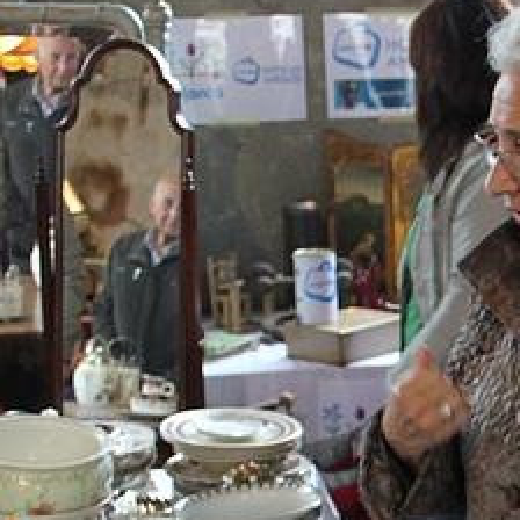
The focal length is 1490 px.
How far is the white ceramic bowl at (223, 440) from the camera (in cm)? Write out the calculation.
Opposite edges: (160, 436), (302, 436)
Physical size ≈ 23.3 cm
Apparent size = 302 - 160 = 142 px
Distance = focal length * physical size / apparent size = 1490 * 23.3 / 142 = 244.5 cm
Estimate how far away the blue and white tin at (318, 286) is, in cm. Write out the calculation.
Opposite edges: (314, 248), (317, 325)
Physical size ≈ 19.9 cm
Apparent size = sqrt((317 - 314)^2 + (325 - 248)^2) = 77 px
Distance = focal length * physical size / apparent size = 1490 * 19.9 / 77 = 385.1 cm
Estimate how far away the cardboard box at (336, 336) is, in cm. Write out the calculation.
Opposite edges: (286, 350), (398, 325)
Physical size ≈ 28.8 cm
Apparent size = sqrt((398 - 286)^2 + (350 - 325)^2) = 115 px
Distance = focal length * physical size / apparent size = 1490 * 28.8 / 115 = 373.1 cm
